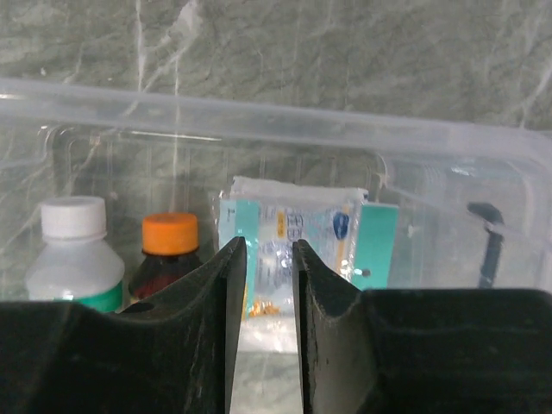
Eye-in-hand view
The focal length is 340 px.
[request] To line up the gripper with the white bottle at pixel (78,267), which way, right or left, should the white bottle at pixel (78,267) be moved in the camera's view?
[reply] right
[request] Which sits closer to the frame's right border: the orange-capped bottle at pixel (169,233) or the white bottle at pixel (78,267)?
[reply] the orange-capped bottle
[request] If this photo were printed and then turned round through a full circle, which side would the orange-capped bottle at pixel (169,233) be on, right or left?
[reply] left
